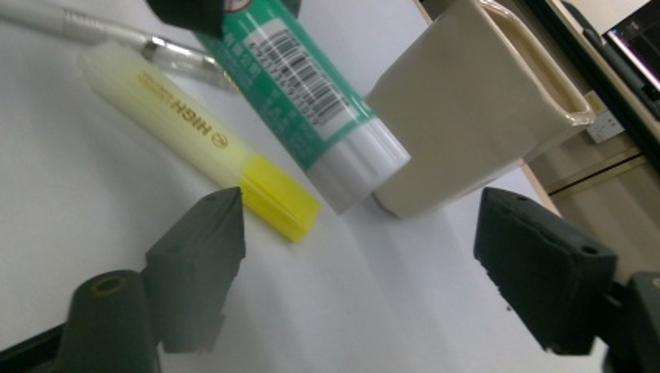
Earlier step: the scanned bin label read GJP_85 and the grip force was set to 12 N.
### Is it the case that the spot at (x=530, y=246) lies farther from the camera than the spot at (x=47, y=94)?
nope

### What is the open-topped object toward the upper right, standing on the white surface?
A beige cup-like container

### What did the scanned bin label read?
The scanned bin label read GJP_85.

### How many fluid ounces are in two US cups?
Two US cups hold 16 US fluid ounces.

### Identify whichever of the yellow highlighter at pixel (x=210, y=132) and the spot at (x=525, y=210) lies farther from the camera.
the yellow highlighter at pixel (x=210, y=132)

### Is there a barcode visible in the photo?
Yes, there is.

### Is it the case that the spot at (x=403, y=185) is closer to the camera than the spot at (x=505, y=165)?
nope

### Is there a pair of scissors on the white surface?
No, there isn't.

